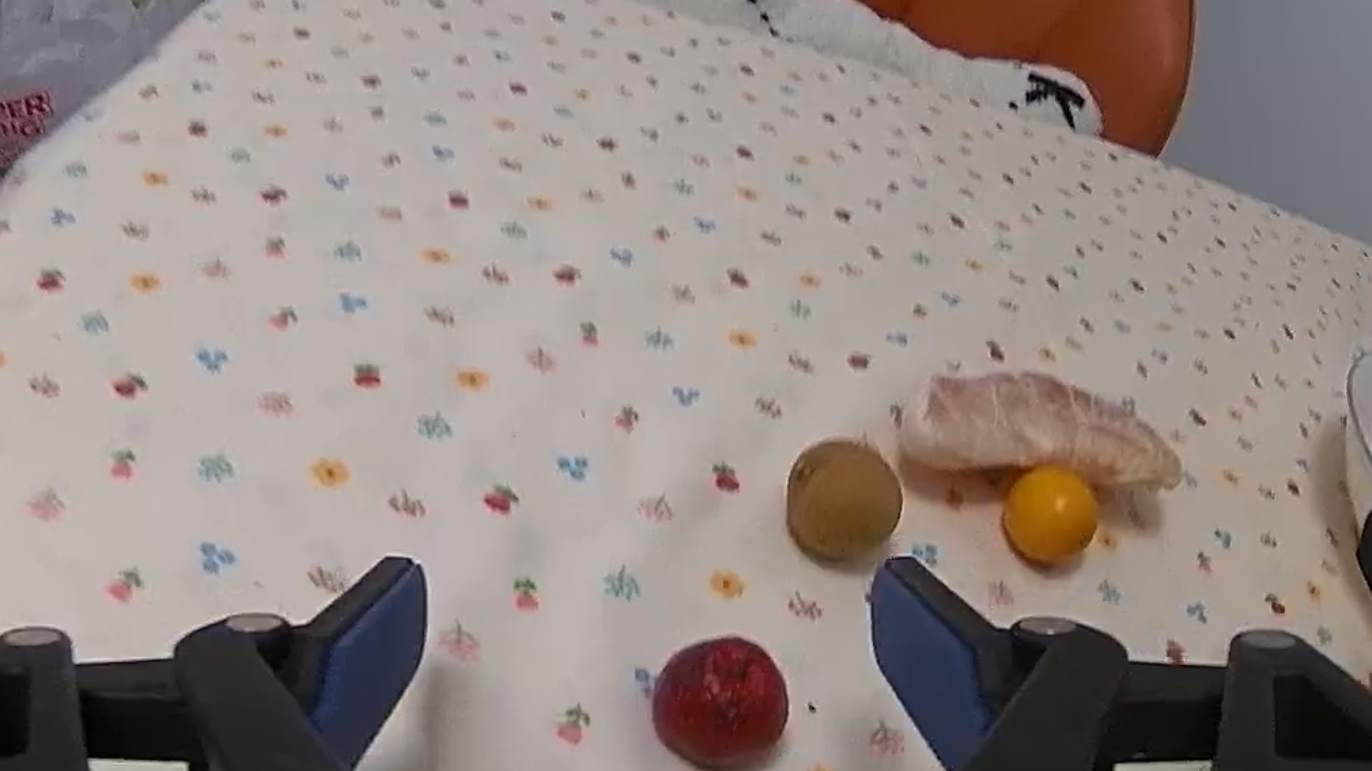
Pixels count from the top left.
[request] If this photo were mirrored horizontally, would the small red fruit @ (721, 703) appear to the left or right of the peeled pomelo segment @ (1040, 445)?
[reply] right
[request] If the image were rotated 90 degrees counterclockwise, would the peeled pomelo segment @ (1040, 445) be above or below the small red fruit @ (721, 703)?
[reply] above
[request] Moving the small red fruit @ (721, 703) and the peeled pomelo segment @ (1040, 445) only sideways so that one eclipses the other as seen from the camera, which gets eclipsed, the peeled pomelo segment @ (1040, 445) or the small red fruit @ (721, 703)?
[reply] the peeled pomelo segment
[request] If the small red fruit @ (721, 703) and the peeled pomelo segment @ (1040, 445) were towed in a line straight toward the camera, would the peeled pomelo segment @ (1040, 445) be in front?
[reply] no
